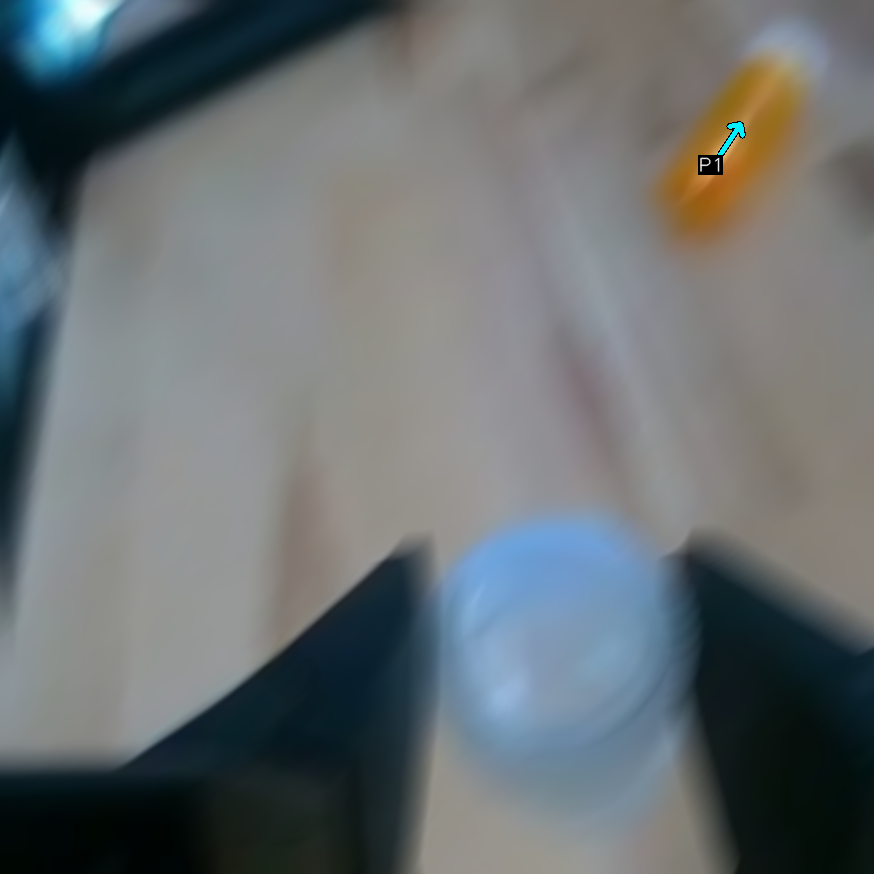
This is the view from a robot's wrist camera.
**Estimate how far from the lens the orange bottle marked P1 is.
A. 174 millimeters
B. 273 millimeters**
B.

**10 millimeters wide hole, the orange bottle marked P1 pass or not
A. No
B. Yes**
A.

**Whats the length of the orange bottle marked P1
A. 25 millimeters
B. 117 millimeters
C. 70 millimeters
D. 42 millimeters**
C.

